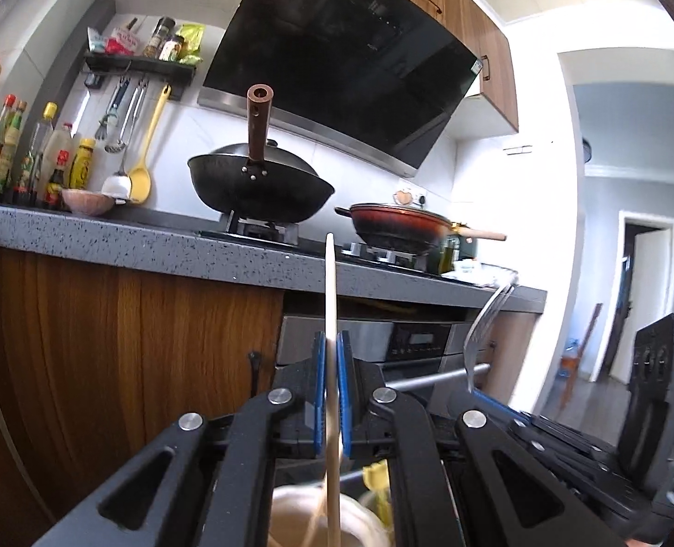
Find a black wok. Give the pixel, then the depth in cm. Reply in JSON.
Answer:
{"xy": [258, 186], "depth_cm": 50.8}

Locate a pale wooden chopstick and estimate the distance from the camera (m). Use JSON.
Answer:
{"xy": [329, 283], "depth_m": 0.148}

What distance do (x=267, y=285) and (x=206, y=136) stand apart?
695 millimetres

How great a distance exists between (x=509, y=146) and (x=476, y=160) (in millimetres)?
203

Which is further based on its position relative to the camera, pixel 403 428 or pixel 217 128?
pixel 217 128

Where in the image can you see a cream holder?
(286, 519)

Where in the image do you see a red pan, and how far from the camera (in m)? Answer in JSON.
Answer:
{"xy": [397, 228], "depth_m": 0.748}

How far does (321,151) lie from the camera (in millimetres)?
968

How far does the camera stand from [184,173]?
0.740m

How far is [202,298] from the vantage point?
315 mm

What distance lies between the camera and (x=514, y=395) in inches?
36.73

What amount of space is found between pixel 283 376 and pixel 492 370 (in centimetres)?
87.8

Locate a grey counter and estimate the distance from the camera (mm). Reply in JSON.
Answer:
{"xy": [147, 242], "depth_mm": 249}

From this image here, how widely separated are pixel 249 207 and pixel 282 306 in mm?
267

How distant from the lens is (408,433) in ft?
0.210

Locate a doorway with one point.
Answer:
(643,292)

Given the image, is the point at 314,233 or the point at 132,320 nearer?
the point at 132,320

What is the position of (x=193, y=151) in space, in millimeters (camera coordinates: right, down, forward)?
(-441, -378, 741)

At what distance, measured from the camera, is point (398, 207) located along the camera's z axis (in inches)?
28.92

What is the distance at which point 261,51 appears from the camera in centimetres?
63.2

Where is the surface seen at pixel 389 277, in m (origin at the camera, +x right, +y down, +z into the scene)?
(0.078, 0.006, 0.424)

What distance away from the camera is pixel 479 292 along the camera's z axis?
574 millimetres

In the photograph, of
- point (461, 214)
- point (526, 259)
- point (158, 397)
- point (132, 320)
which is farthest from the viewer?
point (461, 214)
